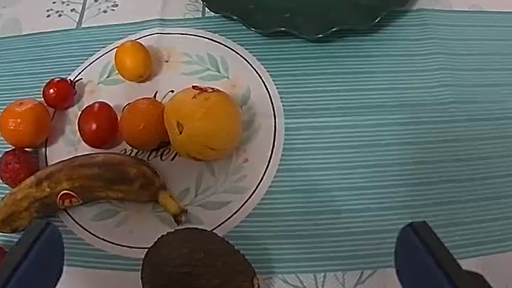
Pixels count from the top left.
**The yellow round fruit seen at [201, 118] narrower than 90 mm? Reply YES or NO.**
YES

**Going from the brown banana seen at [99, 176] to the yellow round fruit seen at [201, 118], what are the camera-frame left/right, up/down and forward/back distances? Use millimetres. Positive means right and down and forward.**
[73, -42, -5]

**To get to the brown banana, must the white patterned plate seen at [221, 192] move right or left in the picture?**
left

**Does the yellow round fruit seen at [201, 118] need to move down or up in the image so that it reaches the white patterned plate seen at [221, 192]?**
down

